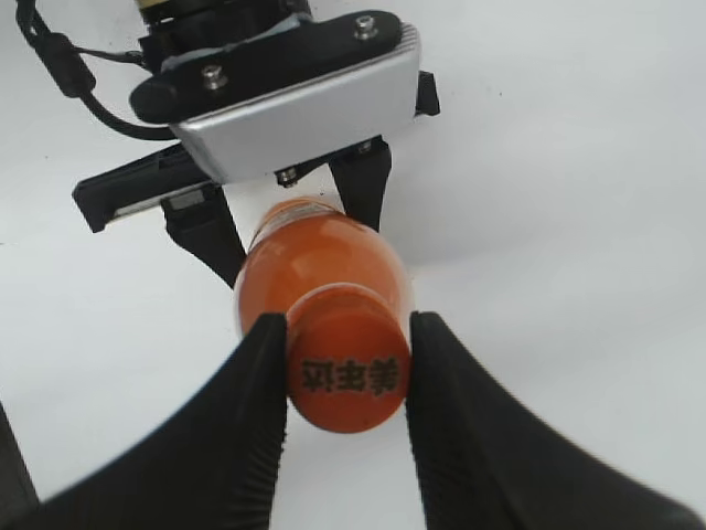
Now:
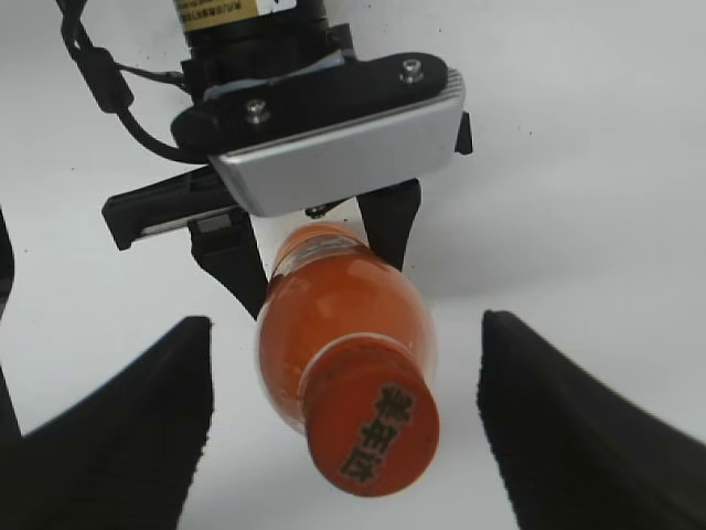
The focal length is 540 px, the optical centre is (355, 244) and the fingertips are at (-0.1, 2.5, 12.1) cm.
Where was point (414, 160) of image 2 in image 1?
[375, 115]
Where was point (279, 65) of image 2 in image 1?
[235, 33]
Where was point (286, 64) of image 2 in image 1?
[242, 31]
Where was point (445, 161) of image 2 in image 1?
[410, 121]
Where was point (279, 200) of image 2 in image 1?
[245, 164]
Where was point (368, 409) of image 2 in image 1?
[342, 348]
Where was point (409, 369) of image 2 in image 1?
[381, 311]
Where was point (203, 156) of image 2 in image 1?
[166, 128]
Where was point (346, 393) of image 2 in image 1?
[318, 336]
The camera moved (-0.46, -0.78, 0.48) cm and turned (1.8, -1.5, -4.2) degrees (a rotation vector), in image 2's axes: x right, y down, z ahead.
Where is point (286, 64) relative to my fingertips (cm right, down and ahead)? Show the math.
Same point in image 1: (242, 31)
Lens distortion: small, but the parallax is too slight for a reliable depth
Depth by eye ~ 18.8 cm
Right of the camera = (x - centre x) * depth / focal length = (286 - 355) * 18.8 / 540 = -2.4 cm
Down from the camera = (y - centre y) * depth / focal length = (64 - 244) * 18.8 / 540 = -6.3 cm
Offset = (right, down, depth) - fingertips = (-2.4, -6.3, 18.8) - (-0.1, 2.5, 12.1) = (-2.3, -8.8, 6.7) cm
Is that point where the fingertips would close? no
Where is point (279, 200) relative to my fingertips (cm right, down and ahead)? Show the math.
Same point in image 1: (245, 164)
Lens distortion: small
Corrected for the turn = (245, 164) rotated by (-1.8, 1.5, 4.2) degrees = (266, 174)
Parallax in y = 174 - 200 = -26 px
Pixels from centre = 174 - 244 = -70 px
Depth = (focal length * move down - pixels from centre * move ahead) / parallax = (540 * (-0.78) - (-70) * 0.48) / (-26) = (-421.2 - (-33.6)) / (-26) = -387.6 / (-26) = 14.9 cm
Right of the camera = (x - centre x) * depth / focal length = (279 - 355) * 14.9 / 540 = -2.1 cm
Down from the camera = (y - centre y) * depth / focal length = (200 - 244) * 14.9 / 540 = -1.2 cm
Offset = (right, down, depth) - fingertips = (-2.1, -1.2, 14.9) - (-0.1, 2.5, 12.1) = (-2.0, -3.7, 2.8) cm
Is that point where the fingertips would close? no
